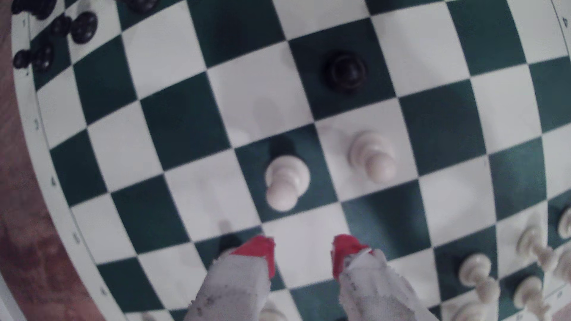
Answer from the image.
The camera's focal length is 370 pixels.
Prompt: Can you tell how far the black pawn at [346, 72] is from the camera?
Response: 0.117 meters

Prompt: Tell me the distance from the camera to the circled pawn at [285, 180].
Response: 0.134 meters

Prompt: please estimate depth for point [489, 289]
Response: 0.145 meters

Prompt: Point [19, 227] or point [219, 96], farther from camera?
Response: Point [19, 227]

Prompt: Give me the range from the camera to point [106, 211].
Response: 0.166 meters

